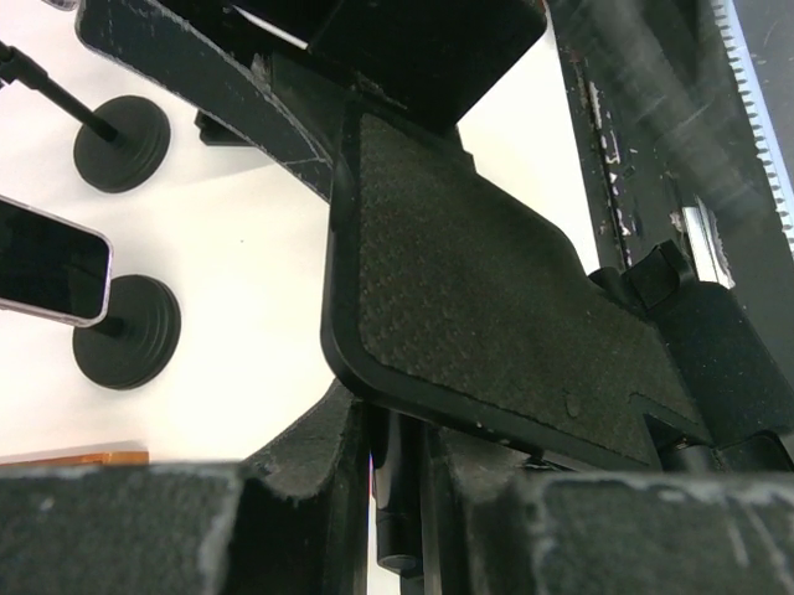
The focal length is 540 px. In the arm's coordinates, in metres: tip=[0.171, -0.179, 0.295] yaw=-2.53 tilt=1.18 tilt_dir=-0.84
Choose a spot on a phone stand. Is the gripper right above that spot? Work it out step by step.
Phone stand: at (123, 347)
Spot straight below the gripper: (505, 419)
Gap right in the picture ≈ -0.346 m
Gap up in the picture ≈ 0.071 m
Picture right, in the arm's axes = (cos(yaw), sin(yaw)) = (cos(-2.53), sin(-2.53)) = (-0.819, -0.574)
Picture up, in the arm's axes = (-sin(yaw), cos(yaw)) = (0.574, -0.819)
Move = gap right × picture right + gap up × picture up = -0.346 × (-0.819, -0.574) + 0.071 × (0.574, -0.819) = (0.324, 0.140) m
New position = tip + move = (0.171, -0.179) + (0.324, 0.140) = (0.495, -0.039) m
Distance to move = √(0.324² + 0.140²) = 0.353 m
Lined up (within 0.02 m)? 0.353 ≥ 0.02, so no
